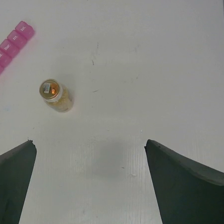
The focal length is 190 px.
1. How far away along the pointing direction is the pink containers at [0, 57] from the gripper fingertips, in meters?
Still 0.315 meters.
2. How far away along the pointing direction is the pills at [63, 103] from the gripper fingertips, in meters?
Still 0.183 meters.
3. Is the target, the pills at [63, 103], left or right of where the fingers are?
Left.
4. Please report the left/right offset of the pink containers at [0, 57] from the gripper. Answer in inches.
Around 8.3 inches left.
